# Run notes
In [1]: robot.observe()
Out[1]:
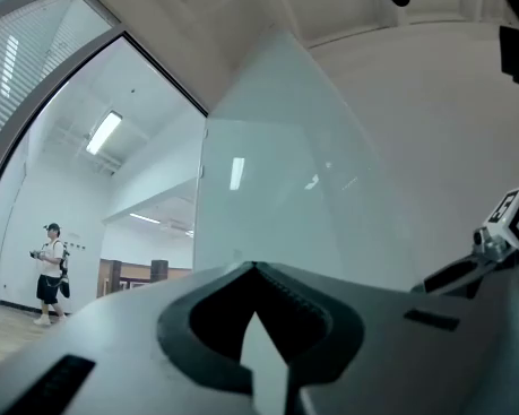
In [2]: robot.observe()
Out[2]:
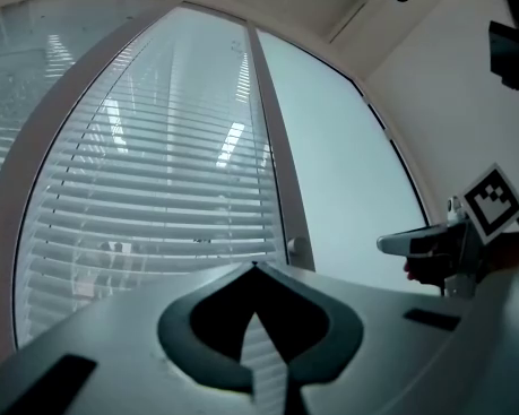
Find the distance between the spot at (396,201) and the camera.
About 2.0ft from the camera.

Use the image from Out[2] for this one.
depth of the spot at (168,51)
Close to 1.0ft.

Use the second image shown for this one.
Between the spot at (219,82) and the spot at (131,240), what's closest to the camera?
The spot at (131,240), by the look of it.

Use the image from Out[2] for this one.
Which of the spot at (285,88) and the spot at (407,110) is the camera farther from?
That's the spot at (407,110).

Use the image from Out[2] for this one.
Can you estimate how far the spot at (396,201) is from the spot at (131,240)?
I'd say 2.8ft.

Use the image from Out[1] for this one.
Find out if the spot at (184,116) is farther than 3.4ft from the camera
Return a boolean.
true

